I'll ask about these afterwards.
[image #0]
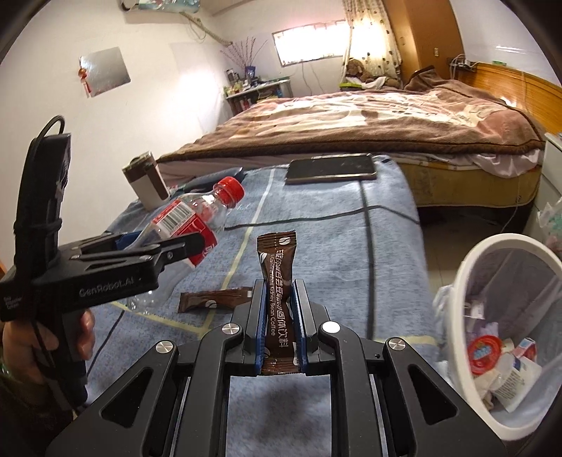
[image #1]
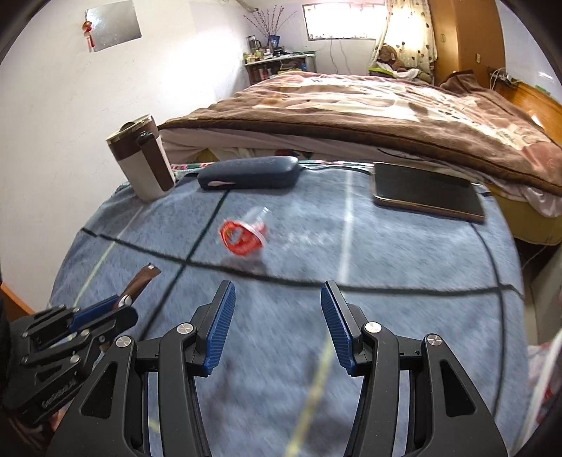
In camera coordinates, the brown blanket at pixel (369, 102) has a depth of 71.1 cm.
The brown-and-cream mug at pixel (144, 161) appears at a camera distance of 26.4 cm.
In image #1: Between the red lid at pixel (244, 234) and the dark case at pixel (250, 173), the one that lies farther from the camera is the dark case.
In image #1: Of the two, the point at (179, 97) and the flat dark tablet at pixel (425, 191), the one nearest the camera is the flat dark tablet at pixel (425, 191).
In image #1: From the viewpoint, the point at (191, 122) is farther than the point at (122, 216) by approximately 29.2 cm.
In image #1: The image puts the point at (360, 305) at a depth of 15.0 cm.
